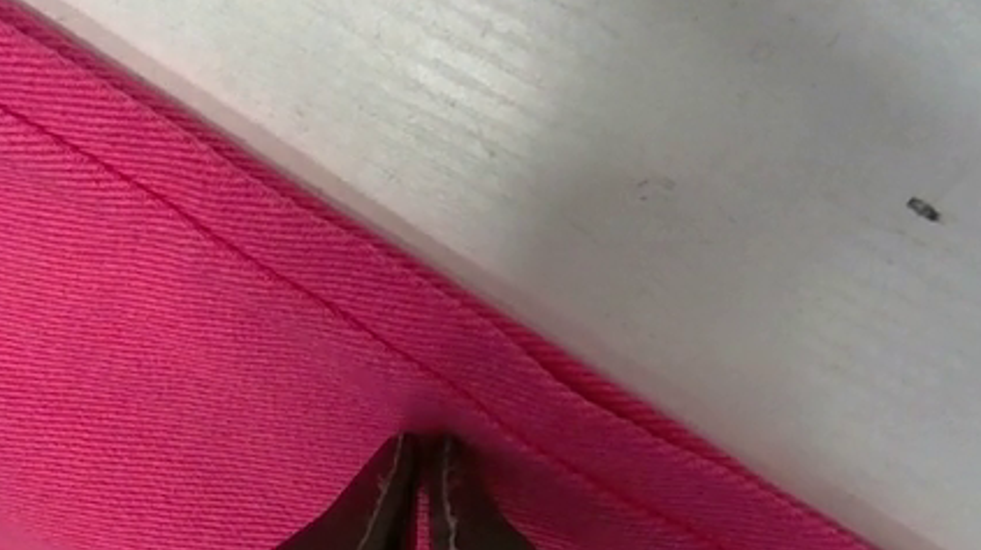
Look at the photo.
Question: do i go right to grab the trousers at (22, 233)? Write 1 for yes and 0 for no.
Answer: 0

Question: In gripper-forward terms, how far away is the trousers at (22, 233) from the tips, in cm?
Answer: 2.3 cm.

